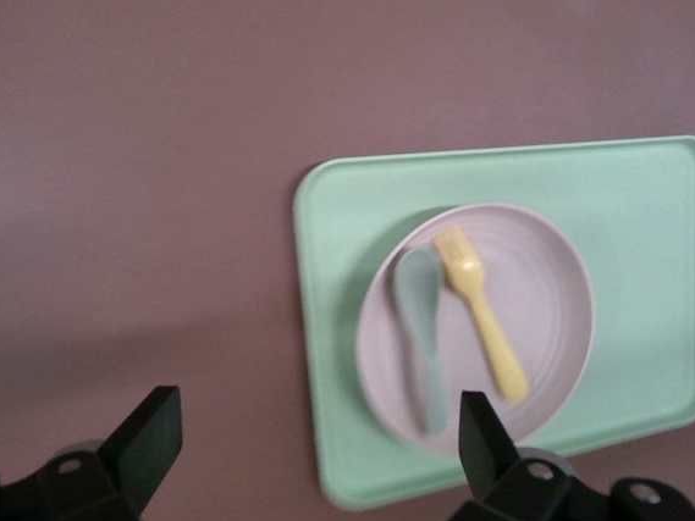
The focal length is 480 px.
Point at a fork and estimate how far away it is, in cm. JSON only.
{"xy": [464, 269], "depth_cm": 34.7}
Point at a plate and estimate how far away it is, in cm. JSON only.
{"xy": [538, 287], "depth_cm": 37.8}
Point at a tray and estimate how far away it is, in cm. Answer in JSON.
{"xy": [633, 201], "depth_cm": 40.6}
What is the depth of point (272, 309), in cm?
33.5
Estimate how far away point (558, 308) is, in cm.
38.1
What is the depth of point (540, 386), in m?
0.380
